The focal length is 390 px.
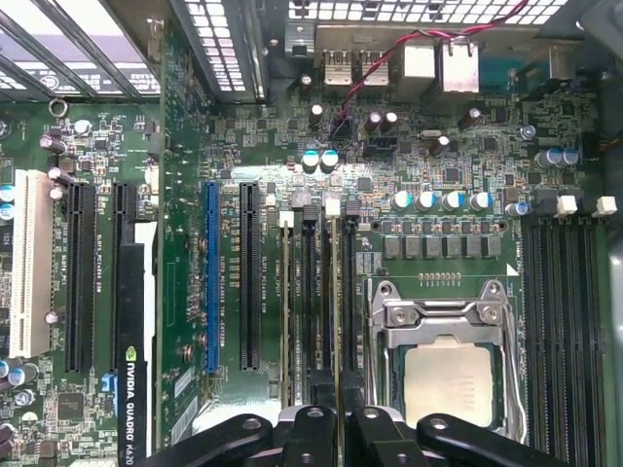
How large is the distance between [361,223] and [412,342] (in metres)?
0.063

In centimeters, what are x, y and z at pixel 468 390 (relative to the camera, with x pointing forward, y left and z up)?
(18.6, -7.7, -7.4)

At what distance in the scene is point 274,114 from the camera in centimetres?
19.7

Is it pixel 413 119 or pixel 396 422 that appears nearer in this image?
pixel 396 422

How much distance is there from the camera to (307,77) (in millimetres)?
186

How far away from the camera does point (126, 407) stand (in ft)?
0.390

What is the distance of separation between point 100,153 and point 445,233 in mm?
178

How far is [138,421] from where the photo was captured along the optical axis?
11.9 centimetres

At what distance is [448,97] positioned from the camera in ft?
0.586

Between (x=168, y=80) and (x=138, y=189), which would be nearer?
(x=168, y=80)

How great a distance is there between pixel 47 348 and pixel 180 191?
0.373ft

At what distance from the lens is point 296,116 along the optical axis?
0.647ft

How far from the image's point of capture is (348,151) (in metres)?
0.197

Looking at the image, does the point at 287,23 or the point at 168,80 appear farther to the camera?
the point at 287,23

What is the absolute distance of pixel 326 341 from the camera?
0.597ft

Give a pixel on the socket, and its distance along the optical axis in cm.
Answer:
(448, 380), 18.6 cm

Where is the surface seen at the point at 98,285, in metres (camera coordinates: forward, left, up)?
(0.187, 0.103, -0.023)

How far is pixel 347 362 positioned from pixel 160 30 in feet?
0.519
